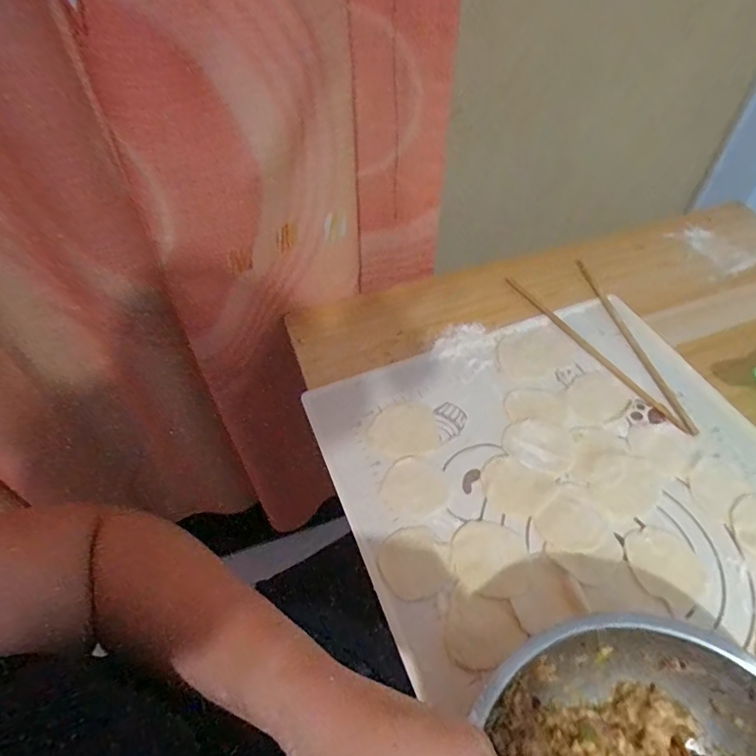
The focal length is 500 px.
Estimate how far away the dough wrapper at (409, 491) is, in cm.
45.3
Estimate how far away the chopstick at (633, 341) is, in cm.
56.4
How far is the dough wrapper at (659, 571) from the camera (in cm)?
40.7
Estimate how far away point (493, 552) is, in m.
0.412
